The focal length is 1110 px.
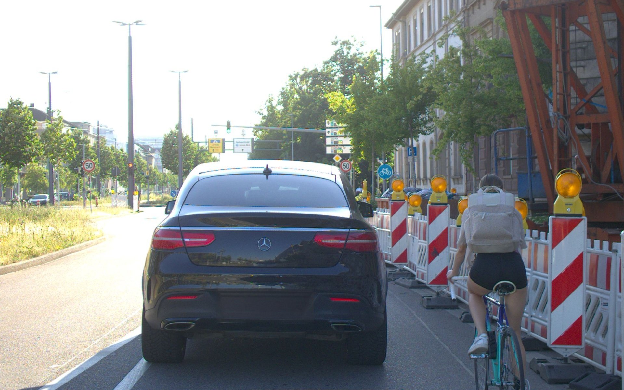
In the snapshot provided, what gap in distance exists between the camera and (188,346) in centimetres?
941

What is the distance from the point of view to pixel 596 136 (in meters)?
16.6

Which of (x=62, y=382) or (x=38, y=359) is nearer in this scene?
(x=62, y=382)

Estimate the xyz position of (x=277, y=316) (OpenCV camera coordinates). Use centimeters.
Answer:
(-24, 93, 834)

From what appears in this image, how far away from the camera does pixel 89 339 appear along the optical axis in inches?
432

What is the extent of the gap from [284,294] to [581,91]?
9.60 meters

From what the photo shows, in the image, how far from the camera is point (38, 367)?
9.21 m

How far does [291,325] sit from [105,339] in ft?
11.1

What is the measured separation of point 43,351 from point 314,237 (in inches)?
123

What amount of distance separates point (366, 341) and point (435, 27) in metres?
53.1

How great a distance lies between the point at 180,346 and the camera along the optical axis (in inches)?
345

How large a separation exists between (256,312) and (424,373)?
1.69m

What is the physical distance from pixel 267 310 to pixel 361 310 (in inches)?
27.3

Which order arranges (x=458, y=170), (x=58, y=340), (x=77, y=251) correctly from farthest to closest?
(x=458, y=170) → (x=77, y=251) → (x=58, y=340)

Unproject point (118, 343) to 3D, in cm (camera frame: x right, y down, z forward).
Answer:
(-181, 143, 1055)

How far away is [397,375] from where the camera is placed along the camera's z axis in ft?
29.6

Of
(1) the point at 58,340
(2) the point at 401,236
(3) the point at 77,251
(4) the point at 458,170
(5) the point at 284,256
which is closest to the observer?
(5) the point at 284,256

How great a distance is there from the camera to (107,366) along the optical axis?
9246 mm

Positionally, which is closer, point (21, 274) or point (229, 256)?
point (229, 256)

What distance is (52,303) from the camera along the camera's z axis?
46.5 feet

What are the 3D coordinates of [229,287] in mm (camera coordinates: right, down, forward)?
(-594, 710, 8225)

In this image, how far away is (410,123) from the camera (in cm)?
4203

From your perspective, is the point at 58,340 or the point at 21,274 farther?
the point at 21,274
